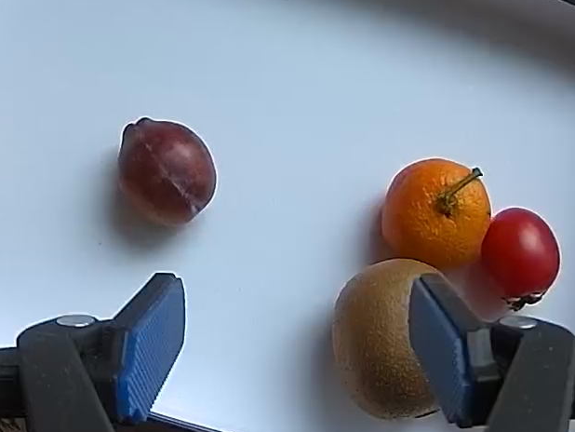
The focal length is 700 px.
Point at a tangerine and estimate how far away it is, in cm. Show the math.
Pixel: (437, 211)
Edge pixels: (385, 195), (486, 227)
Size in pixels = √((486 − 385)² + (227 − 195)²) = 106 px
Physical size ≈ 4.1 cm
Distance from the camera = focal length × physical size / size in pixels = 700 × 4.1 / 106 = 27.1 cm
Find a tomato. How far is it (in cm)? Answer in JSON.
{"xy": [520, 253], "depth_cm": 26.1}
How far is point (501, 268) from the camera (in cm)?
26.2
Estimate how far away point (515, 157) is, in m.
0.302
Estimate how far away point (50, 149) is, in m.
0.271
